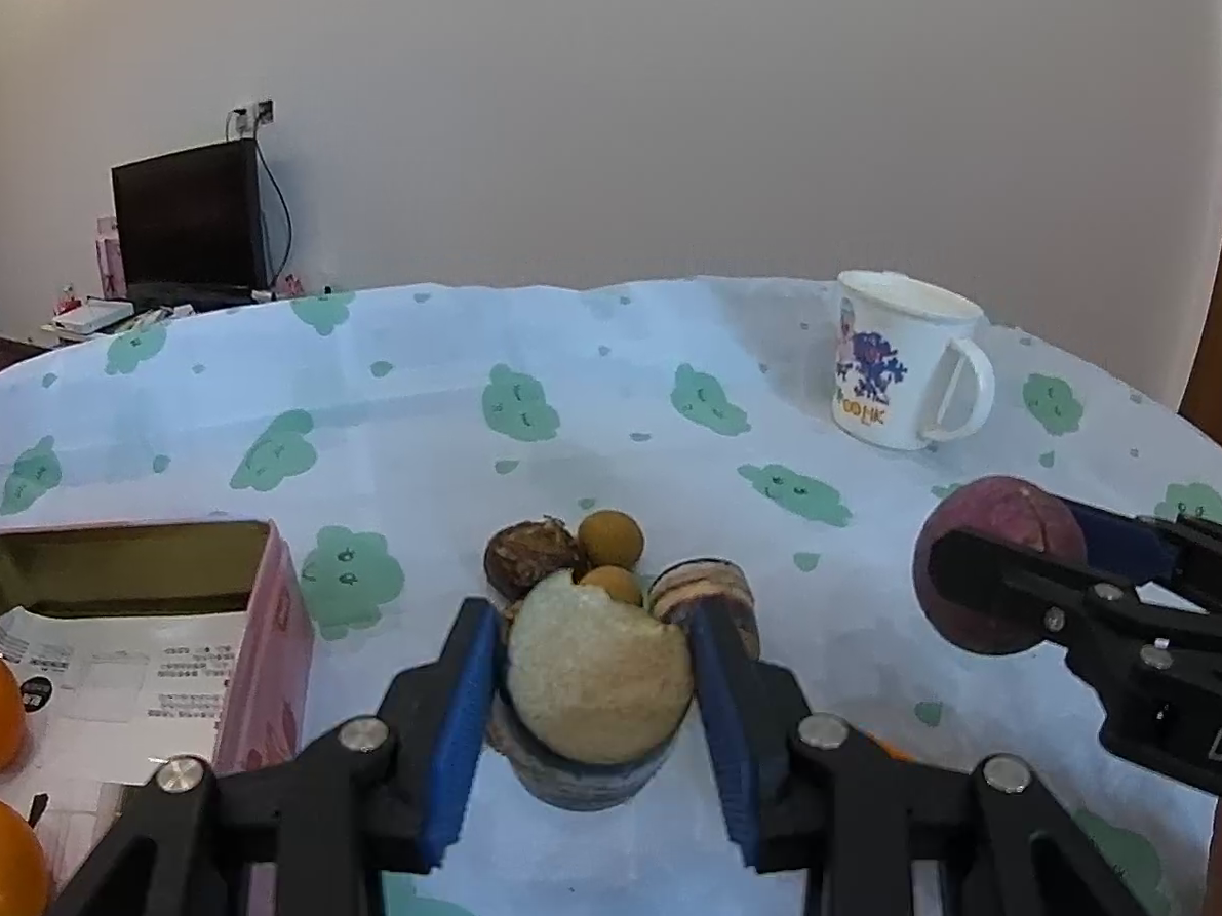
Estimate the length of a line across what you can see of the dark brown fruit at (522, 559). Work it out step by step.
Physical size ~ 3.7 cm
Opposite edges: (486, 578), (571, 535)
Size in pixels = sqrt((571 - 486)**2 + (578 - 535)**2) = 95 px
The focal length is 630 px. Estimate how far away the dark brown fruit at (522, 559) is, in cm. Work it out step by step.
Distance from the camera = focal length * physical size / size in pixels = 630 * 3.7 / 95 = 24.5 cm
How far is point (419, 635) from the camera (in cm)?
21.6
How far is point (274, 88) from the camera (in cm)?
137.1
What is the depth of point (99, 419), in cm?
29.5
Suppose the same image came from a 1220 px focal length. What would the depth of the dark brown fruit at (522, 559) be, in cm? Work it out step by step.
Distance from the camera = focal length * physical size / size in pixels = 1220 * 3.7 / 95 = 47.5 cm
